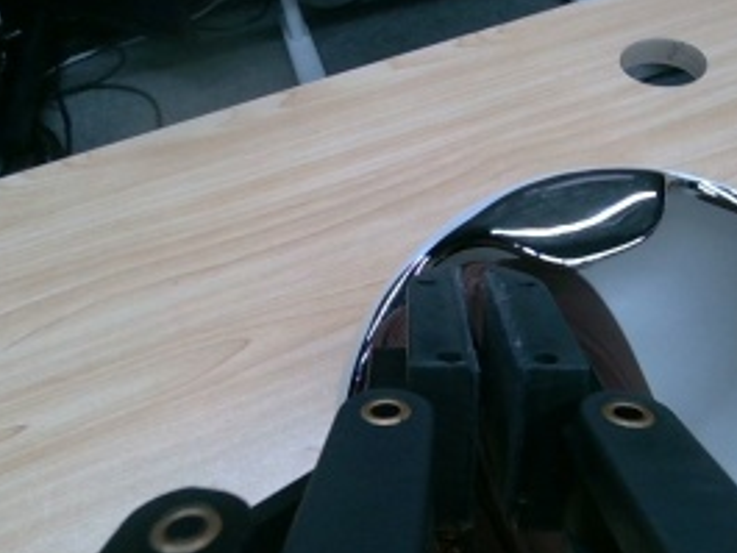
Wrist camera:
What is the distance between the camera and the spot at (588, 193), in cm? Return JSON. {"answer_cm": 13.7}
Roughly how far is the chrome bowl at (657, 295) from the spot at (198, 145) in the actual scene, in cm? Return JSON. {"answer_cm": 28.0}
